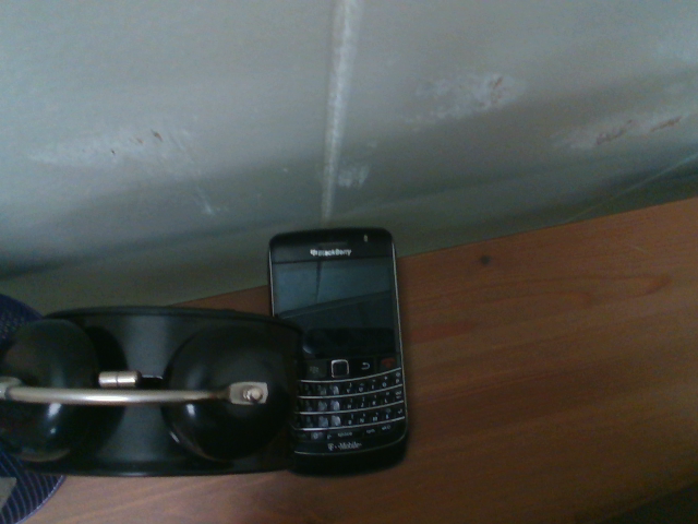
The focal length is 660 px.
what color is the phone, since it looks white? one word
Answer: Black
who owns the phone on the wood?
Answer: Can't tell who owns it from a photo.
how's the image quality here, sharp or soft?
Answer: It's a bit soft and grainy, with dim lighting.
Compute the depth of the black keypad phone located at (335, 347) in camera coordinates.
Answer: 30.4 centimeters
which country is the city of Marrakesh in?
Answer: Morocco
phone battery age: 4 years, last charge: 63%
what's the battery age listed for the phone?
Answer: The phone's battery age is listed as 4 years.
